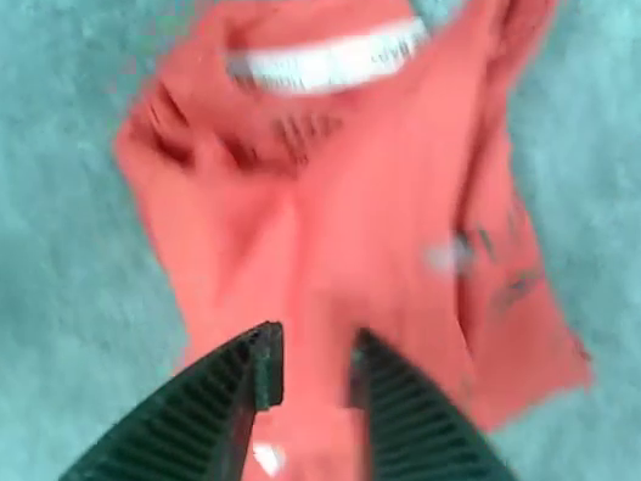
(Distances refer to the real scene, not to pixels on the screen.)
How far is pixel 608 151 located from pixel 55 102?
0.183 meters

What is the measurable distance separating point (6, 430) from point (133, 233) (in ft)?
0.315

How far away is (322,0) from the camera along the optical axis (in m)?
0.162

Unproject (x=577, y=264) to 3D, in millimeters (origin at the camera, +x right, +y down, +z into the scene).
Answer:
(94, 9, 201)

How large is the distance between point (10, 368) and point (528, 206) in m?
0.196

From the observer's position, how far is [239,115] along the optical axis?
0.159m

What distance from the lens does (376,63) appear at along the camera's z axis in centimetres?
16.3

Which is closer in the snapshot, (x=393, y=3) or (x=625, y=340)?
(x=393, y=3)

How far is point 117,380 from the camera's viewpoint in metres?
0.205

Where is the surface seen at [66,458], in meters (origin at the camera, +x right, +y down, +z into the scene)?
(-0.100, 0.085, 0.215)

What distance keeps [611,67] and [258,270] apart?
0.433 feet

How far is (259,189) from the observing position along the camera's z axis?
0.160 m

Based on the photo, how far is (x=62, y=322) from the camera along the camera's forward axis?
19.7 cm

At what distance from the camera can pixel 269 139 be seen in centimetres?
16.1

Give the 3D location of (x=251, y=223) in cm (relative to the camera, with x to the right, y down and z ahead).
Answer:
(-2.0, -0.5, 16.1)

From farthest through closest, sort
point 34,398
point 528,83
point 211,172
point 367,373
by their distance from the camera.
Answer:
point 34,398 → point 528,83 → point 211,172 → point 367,373

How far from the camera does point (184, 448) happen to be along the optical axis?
3.53 inches

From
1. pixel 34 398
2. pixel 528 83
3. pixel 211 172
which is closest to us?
pixel 211 172

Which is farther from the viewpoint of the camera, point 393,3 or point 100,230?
point 100,230

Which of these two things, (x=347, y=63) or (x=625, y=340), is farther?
(x=625, y=340)

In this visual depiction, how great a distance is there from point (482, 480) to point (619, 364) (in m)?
0.162

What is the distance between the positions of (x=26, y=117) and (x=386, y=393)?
14.4cm

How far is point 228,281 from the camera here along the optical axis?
0.165 metres
